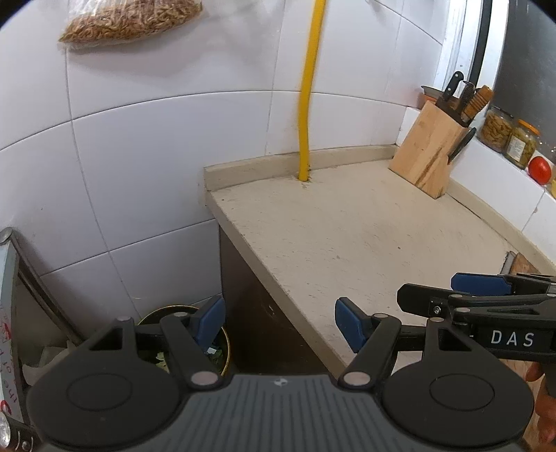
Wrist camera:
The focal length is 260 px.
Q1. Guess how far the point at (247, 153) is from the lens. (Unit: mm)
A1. 443

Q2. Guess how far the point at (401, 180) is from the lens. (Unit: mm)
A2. 574

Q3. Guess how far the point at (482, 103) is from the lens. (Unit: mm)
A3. 346

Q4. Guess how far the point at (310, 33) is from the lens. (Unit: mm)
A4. 336

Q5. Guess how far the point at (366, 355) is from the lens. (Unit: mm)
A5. 69

